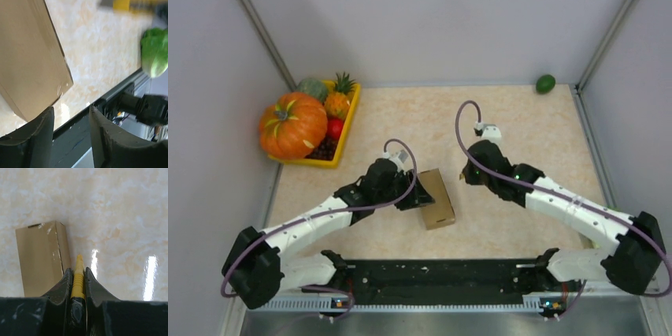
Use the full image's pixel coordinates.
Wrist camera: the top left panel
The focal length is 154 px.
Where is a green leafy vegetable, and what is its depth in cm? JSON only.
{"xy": [156, 51], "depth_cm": 49.7}
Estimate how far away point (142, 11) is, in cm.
16.1
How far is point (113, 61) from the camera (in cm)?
42.9
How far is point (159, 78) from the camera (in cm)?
69.4
